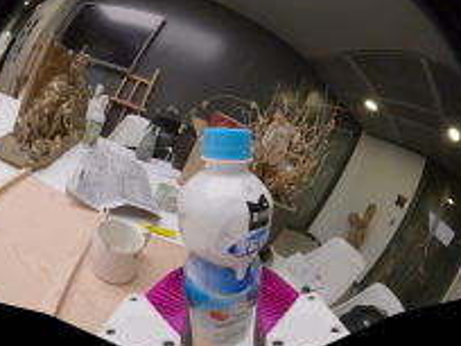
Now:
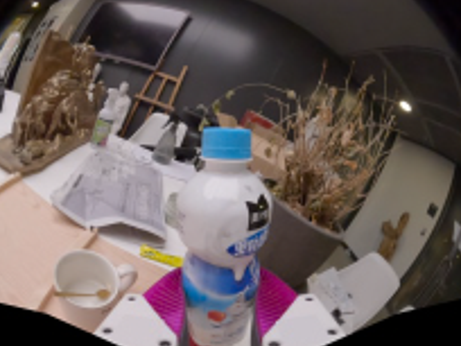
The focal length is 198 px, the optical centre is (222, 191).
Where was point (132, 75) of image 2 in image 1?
[107, 77]
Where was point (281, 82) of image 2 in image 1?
[247, 84]
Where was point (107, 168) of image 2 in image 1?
[102, 164]
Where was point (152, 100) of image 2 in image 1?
[125, 102]
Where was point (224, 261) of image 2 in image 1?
moved
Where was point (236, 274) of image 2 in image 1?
moved
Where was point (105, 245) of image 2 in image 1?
[115, 222]
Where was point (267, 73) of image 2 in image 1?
[235, 76]
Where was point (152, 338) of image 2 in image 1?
on the gripper
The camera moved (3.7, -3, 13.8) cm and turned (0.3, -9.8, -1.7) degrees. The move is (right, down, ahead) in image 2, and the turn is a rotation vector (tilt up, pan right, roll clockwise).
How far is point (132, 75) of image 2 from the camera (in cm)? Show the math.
Match in image 1: (107, 77)
Lens distortion: too large to triangulate
Depth: about 193.7 cm
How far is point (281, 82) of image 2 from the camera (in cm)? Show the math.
Match in image 1: (247, 84)
Lens distortion: too large to triangulate
Depth: about 210.8 cm
